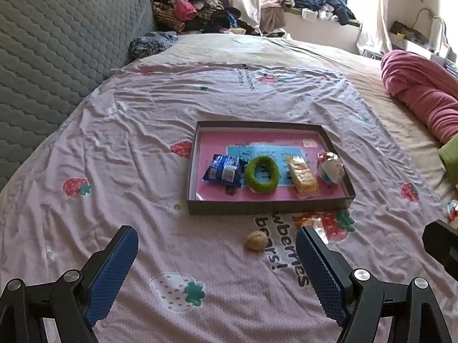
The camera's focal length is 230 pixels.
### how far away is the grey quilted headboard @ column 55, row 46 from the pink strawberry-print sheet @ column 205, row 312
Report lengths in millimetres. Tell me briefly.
Around 855 mm.

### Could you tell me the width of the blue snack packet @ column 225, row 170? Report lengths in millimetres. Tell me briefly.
I'd put it at 59 mm.

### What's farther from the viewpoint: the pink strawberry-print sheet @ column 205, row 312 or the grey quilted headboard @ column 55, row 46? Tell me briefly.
It's the grey quilted headboard.

